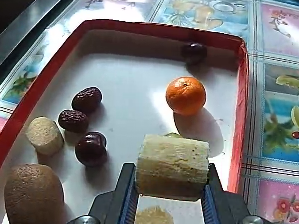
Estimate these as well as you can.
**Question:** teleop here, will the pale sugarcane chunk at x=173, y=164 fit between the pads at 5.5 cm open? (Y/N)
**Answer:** Y

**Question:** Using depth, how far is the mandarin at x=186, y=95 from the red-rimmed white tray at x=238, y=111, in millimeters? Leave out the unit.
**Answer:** 49

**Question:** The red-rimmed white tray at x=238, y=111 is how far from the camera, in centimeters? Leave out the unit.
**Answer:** 23.8

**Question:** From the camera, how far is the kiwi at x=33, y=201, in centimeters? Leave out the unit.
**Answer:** 16.4

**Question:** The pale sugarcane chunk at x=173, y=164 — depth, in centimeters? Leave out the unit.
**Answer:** 10.6

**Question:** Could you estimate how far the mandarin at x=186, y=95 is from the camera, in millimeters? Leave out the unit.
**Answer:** 237

